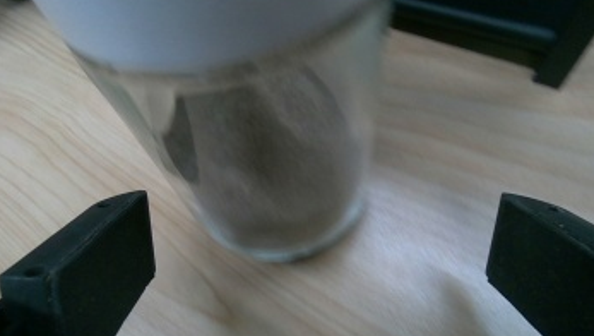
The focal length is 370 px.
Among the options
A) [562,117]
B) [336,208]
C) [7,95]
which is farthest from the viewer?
[7,95]

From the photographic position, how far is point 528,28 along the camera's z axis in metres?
0.18

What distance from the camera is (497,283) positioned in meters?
0.10

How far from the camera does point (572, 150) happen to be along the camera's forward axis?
6.14 inches

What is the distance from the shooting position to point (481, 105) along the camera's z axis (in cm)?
17.5

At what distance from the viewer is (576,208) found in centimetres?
14.4

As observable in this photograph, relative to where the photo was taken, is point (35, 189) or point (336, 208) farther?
point (35, 189)

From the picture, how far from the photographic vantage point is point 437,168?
162 millimetres

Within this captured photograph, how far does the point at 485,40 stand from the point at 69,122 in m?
0.23

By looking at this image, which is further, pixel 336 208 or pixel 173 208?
pixel 173 208

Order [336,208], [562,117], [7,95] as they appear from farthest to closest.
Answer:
[7,95] → [562,117] → [336,208]

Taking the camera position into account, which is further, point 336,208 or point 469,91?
point 469,91

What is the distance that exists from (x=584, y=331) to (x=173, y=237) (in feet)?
0.47

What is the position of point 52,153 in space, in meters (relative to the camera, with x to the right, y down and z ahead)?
(-0.135, -0.008, 0.201)

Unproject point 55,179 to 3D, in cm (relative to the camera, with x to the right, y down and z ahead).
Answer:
(-12.7, 0.6, 19.1)

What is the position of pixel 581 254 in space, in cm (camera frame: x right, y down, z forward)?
(5.3, 1.6, 7.0)

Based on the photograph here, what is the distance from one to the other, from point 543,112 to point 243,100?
151 millimetres

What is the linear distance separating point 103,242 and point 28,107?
20.4cm

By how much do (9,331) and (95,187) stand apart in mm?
141

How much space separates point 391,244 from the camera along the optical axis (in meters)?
0.15

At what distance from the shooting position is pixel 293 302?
14.3 cm

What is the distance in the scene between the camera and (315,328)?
0.14 m

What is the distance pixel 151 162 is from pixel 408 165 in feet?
0.41
